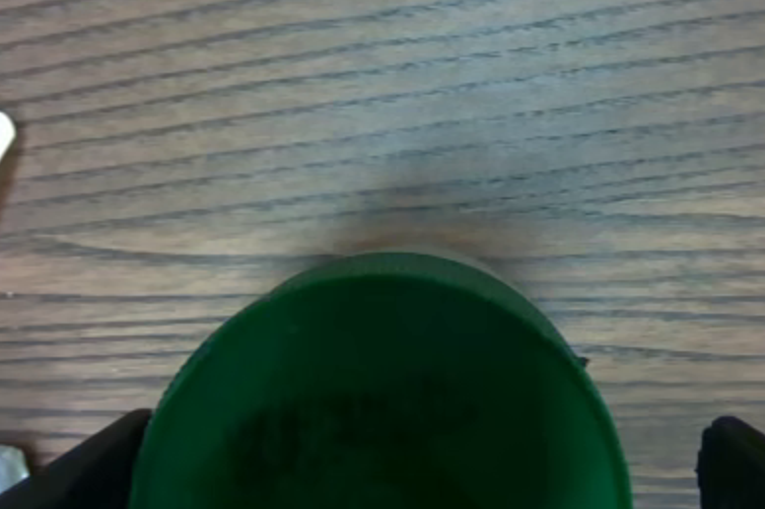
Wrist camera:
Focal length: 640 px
Input: alignment move for the green lid at 383,435?
Output: The horizontal and vertical correction to target the green lid at 383,435 is 8 mm left and 13 mm up.
